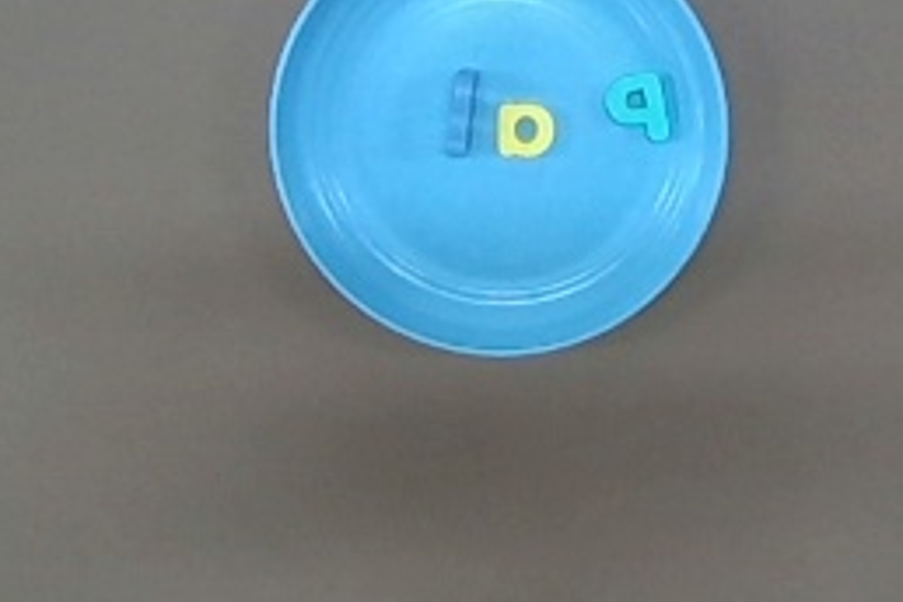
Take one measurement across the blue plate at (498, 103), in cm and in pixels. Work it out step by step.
True size ≈ 19.8 cm
Edge pixels: (271, 131), (726, 131)
Size in pixels = 726 - 271 = 455 px
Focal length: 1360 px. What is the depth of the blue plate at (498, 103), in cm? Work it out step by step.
Depth = focal length × true size / size in pixels = 1360 × 19.8 / 455 = 59.2 cm
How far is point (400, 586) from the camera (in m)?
0.655
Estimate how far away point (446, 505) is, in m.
0.648
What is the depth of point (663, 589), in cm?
65.5
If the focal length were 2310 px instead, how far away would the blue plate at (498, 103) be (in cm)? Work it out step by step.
Depth = focal length × true size / size in pixels = 2310 × 19.8 / 455 = 100.5 cm
